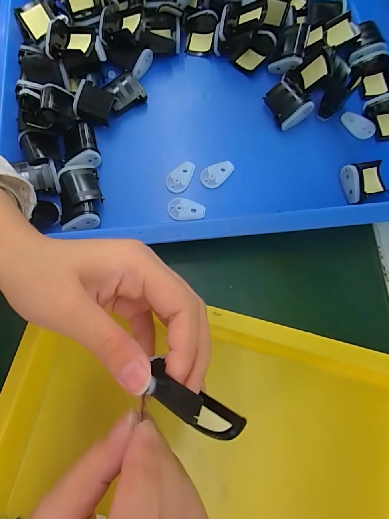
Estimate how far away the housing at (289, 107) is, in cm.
30.2
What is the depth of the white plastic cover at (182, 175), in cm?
29.6
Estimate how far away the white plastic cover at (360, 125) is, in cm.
30.1
